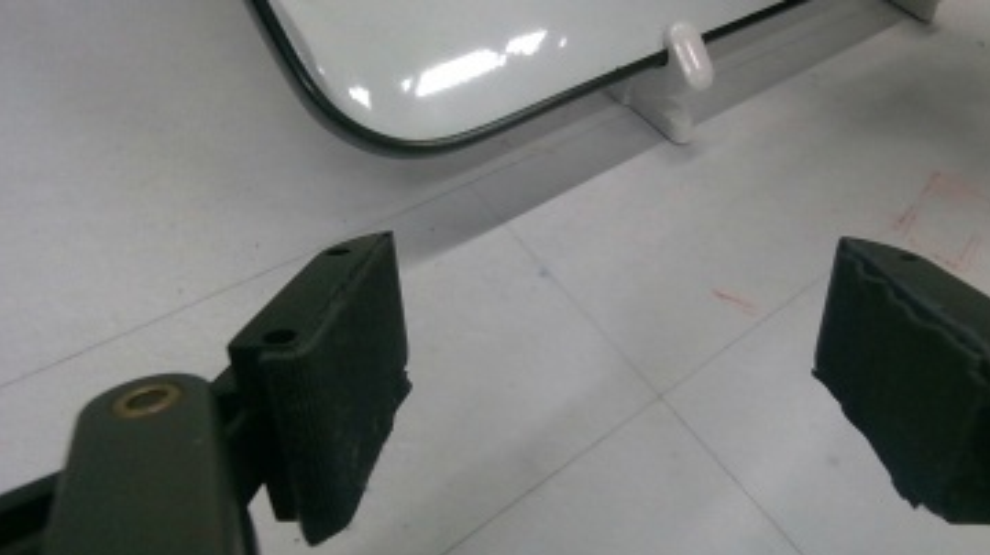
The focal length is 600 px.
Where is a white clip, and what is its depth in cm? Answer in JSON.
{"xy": [653, 92], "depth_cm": 21.0}
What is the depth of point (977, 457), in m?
0.076
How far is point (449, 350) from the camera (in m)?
0.161
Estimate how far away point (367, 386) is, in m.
0.088
